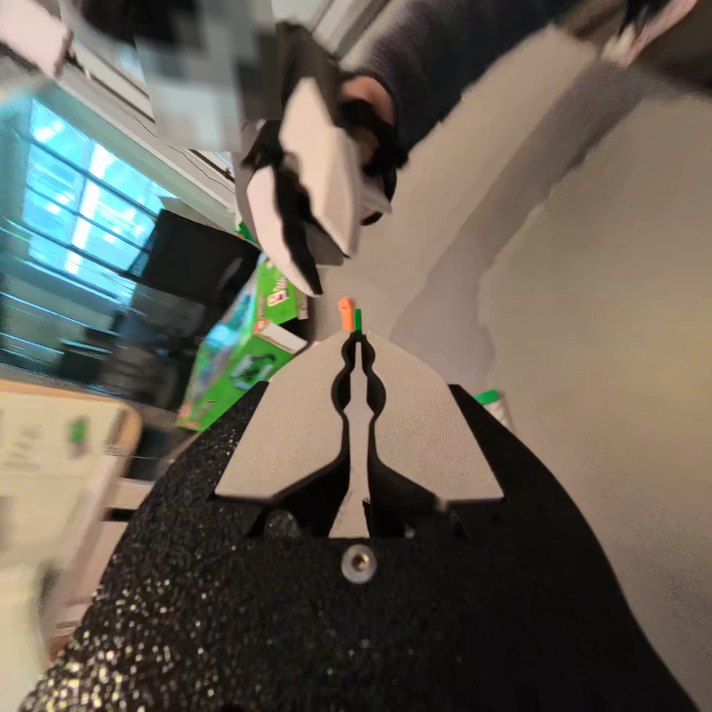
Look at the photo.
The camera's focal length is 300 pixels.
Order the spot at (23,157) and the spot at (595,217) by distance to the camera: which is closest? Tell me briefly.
That's the spot at (595,217).
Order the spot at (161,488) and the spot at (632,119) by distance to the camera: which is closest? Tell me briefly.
That's the spot at (161,488).
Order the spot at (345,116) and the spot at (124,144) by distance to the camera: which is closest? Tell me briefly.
That's the spot at (345,116).
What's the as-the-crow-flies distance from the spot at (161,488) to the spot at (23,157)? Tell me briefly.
Around 5676 mm.
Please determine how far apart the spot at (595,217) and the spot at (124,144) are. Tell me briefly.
The distance is about 4853 mm.
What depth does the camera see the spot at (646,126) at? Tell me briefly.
Around 218 mm.
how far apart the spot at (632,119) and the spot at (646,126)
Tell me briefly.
17 mm or so.
